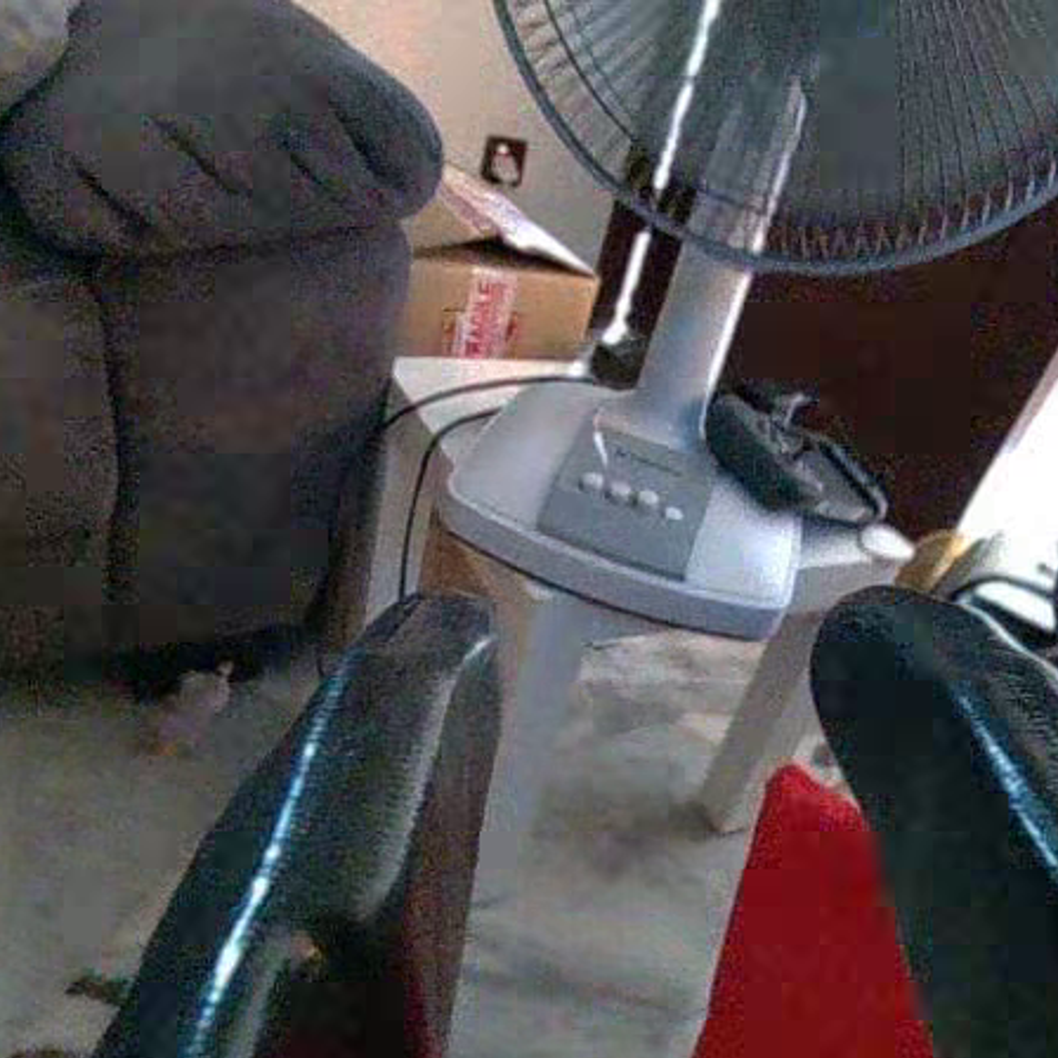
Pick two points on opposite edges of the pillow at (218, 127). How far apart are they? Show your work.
True size ~ 28.0 cm
Endpoints: (3, 127), (433, 127)
Size in pixels = 433 - 3 = 430 px
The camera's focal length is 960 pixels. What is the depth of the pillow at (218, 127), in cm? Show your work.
Distance = focal length * true size / size in pixels = 960 * 28.0 / 430 = 62.5 cm
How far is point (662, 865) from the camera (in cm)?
89.5
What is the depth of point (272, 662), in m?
0.954
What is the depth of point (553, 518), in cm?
61.4
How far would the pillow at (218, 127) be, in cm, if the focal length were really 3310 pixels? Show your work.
Distance = focal length * true size / size in pixels = 3310 * 28.0 / 430 = 215.5 cm
